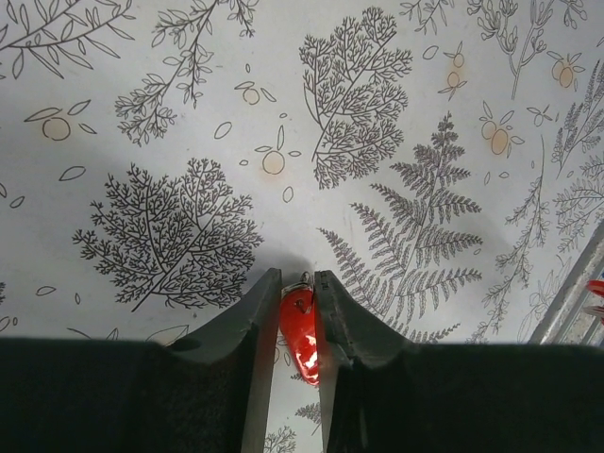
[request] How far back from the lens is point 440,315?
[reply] 7.6 inches
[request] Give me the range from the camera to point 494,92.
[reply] 7.1 inches
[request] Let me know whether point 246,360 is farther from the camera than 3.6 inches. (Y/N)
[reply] N
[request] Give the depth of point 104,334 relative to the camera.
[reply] 5.1 inches
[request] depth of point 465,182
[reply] 7.2 inches
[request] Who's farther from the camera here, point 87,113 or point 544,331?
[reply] point 544,331
